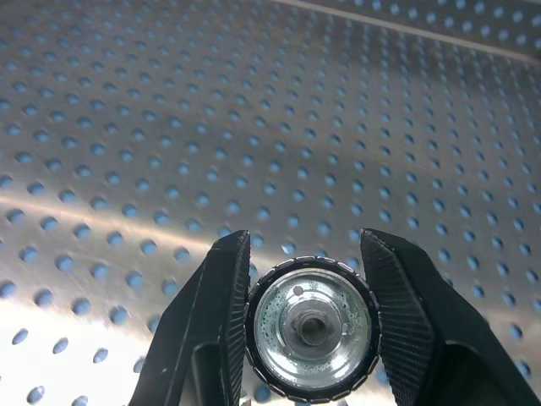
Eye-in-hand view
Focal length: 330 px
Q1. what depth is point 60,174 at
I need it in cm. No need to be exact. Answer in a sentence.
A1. The depth of point 60,174 is 17 cm.

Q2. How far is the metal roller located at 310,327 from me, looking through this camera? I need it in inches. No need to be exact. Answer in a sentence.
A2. From the viewpoint of this photo, the metal roller located at 310,327 is 3 in away.

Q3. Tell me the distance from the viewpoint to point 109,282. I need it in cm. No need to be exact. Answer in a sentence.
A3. The distance between the lens and point 109,282 is 15 cm.

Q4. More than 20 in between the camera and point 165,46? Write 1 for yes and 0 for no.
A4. 0

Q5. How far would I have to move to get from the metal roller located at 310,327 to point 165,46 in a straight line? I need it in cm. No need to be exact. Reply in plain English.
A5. Straight-line distance, the metal roller located at 310,327 to point 165,46: 22 cm.

